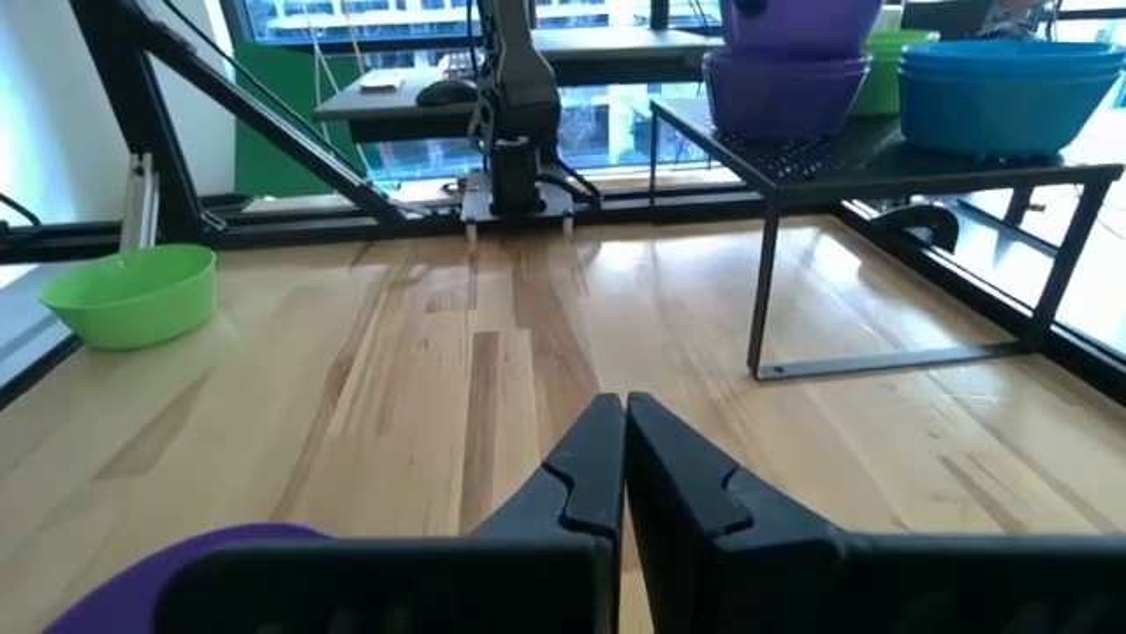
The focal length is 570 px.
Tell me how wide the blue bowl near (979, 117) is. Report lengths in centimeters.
Something like 4.6cm.

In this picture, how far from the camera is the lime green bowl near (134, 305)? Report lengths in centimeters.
The lime green bowl near (134, 305) sits about 43.1cm away.

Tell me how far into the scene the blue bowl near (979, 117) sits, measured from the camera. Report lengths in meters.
The blue bowl near (979, 117) sits about 0.342m away.

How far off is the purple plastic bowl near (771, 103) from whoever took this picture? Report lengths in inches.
15.6in or so.

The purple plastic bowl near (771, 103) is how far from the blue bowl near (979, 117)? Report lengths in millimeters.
Estimated: 123mm.

